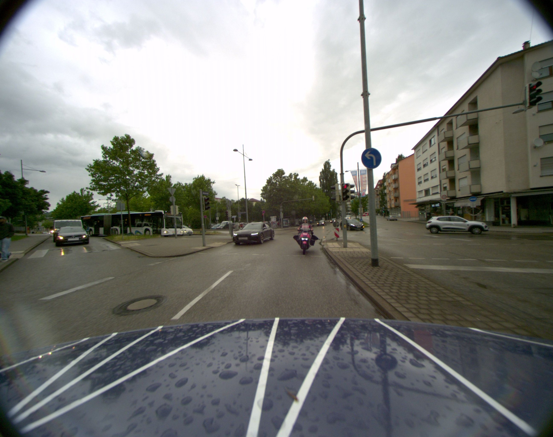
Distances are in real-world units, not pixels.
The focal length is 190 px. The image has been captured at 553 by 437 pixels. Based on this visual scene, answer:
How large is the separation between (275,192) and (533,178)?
128 ft

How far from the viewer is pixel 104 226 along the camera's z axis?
81.2ft

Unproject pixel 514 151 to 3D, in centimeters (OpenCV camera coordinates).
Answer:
(2272, -666, 1864)

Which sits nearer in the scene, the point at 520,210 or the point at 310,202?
the point at 520,210

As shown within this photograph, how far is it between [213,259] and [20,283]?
5.70m

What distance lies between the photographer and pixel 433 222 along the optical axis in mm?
16274

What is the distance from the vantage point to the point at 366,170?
17.5 ft

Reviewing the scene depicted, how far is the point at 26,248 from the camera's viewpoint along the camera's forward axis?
1377 cm

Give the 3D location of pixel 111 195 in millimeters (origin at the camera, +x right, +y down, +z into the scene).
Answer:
(-14529, -2223, 16978)

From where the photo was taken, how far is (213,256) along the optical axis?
31.3 ft

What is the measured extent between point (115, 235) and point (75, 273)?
58.0ft

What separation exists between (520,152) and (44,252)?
3899cm

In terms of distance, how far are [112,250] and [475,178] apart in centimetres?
3761

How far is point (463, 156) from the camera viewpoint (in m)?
26.0

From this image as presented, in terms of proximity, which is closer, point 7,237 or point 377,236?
point 7,237

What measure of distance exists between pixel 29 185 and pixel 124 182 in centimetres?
2102

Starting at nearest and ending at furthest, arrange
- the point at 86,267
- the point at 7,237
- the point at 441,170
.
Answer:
the point at 86,267 < the point at 7,237 < the point at 441,170

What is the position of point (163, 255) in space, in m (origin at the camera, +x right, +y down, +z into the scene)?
(-5.58, 1.69, 9.50)

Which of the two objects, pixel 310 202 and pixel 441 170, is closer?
pixel 441 170

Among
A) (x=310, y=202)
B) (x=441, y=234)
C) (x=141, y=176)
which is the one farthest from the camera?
(x=310, y=202)

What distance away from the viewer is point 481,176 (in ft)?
78.5

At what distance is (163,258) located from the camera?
8.84 m

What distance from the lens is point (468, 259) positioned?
6957 mm
